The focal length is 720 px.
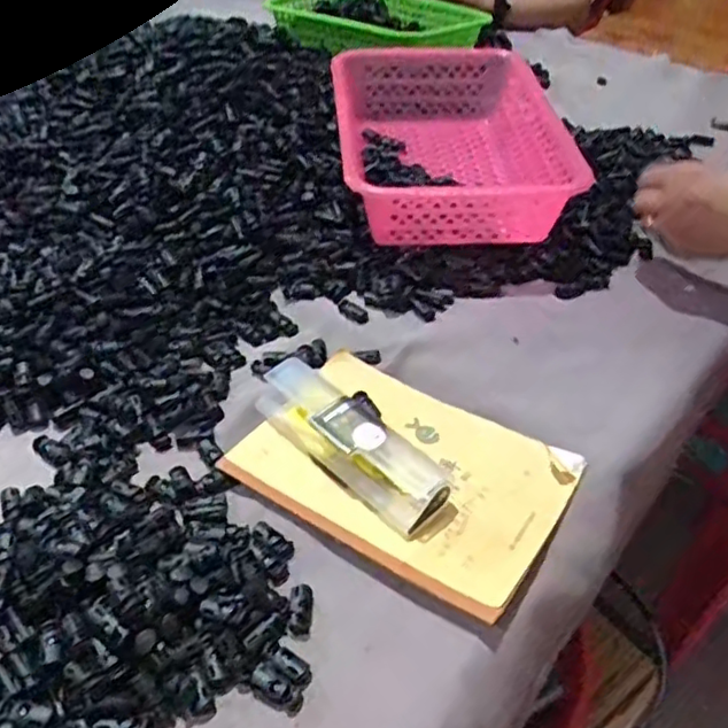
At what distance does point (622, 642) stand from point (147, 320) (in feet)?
1.600

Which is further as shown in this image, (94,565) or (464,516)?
(464,516)

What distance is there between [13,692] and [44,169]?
21.05 inches

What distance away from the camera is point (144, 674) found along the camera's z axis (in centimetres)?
37.0

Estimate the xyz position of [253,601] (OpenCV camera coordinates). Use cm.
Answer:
(-6.3, 13.6, 40.9)

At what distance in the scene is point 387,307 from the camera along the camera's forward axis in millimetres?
612

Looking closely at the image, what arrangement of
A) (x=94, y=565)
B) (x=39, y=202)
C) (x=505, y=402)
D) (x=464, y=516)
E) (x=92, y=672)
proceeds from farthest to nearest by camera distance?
1. (x=39, y=202)
2. (x=505, y=402)
3. (x=464, y=516)
4. (x=94, y=565)
5. (x=92, y=672)

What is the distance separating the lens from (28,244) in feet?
2.105

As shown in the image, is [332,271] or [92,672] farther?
[332,271]

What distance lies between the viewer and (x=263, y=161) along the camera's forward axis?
2.240 feet

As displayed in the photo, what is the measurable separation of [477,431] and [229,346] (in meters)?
0.217

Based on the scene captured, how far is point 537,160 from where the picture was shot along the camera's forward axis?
0.706m

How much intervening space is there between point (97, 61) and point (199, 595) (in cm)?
63.6

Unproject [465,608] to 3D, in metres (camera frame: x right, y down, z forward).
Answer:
(0.058, 0.139, 0.407)

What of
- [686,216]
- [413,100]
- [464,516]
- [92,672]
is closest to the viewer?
[92,672]

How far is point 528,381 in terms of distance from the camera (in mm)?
541

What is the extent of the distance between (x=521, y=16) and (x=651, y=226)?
0.635m

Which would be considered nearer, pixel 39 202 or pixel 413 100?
pixel 39 202

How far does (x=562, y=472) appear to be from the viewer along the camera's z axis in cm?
48.0

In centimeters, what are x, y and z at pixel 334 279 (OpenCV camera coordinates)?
(-2.6, -7.4, 62.9)

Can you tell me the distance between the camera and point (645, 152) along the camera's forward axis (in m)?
0.792

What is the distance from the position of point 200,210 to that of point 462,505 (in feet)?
1.212

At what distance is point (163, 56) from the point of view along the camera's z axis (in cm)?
74.3
